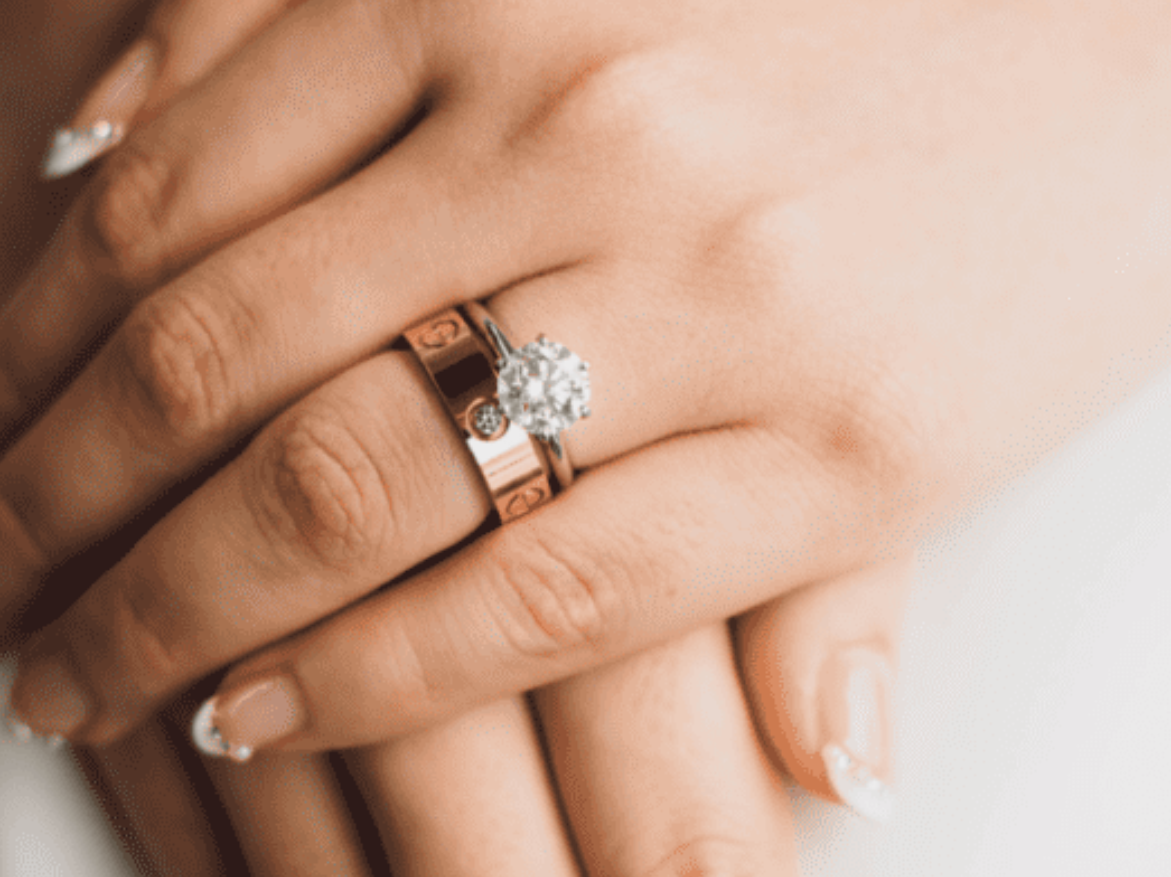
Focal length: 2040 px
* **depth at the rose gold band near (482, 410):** 17.9 centimetres
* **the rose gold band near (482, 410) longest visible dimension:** 1.9 centimetres
